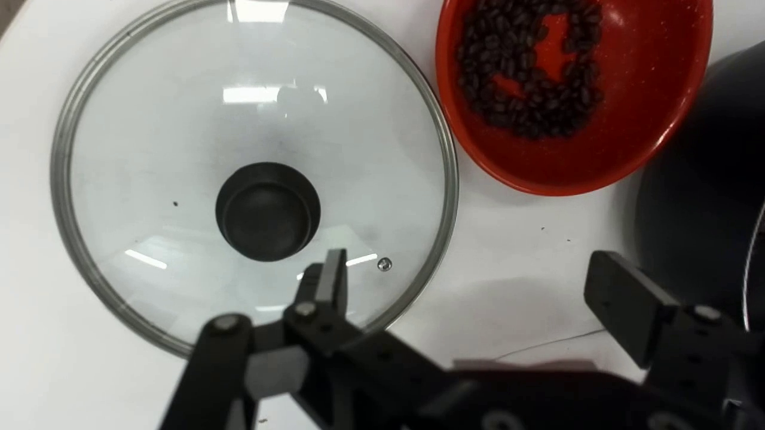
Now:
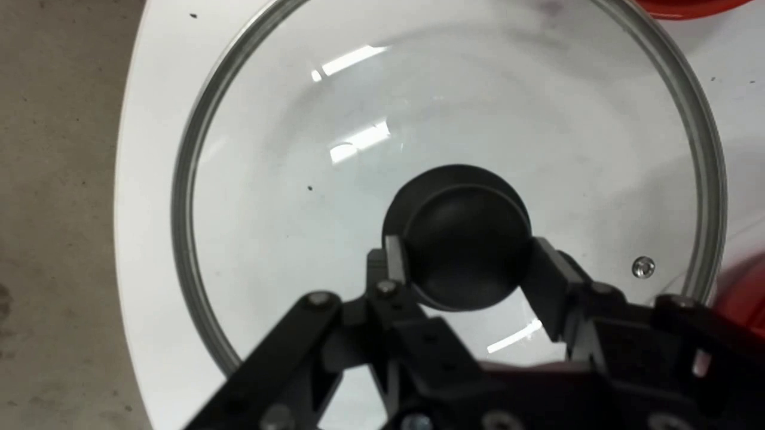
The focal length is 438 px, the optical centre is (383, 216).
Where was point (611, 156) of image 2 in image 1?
[451, 263]
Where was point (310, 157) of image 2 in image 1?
[185, 176]
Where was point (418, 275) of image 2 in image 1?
moved
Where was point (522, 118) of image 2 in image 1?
[391, 209]
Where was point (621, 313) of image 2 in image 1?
on the gripper
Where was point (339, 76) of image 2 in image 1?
[239, 114]
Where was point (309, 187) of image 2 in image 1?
[175, 203]
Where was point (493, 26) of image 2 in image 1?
[393, 126]
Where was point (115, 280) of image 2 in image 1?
out of view
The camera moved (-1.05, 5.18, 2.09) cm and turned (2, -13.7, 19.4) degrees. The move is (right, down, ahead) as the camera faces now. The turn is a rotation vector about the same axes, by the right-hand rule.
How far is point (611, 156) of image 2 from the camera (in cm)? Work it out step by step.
Same point in image 1: (451, 263)
Lens distortion: small
Without the rotation = (451, 263) rotated by (-2, 13.7, -19.4) degrees = (579, 237)
Disparity in y = 237 - 156 = 81 px
Pixels from centre = 237 - 216 = 21 px
Depth = (focal length × move down - pixels from centre × move ahead) / disparity = (438 × 5.18 - 21 × 2.09) / 81 = (2268.84 - 43.89) / 81 = 2224.95 / 81 = 27.5 cm
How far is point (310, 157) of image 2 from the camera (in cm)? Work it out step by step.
Same point in image 1: (185, 176)
Lens distortion: small
Without the rotation = (185, 176) rotated by (-2, 13.7, -19.4) degrees = (300, 240)
Disparity in y = 240 - 157 = 83 px
Pixels from centre = 240 - 216 = 24 px
Depth = (focal length × move down - pixels from centre × move ahead) / disparity = (438 × 5.18 - 24 × 2.09) / 83 = (2268.84 - 50.16) / 83 = 2218.68 / 83 = 26.7 cm
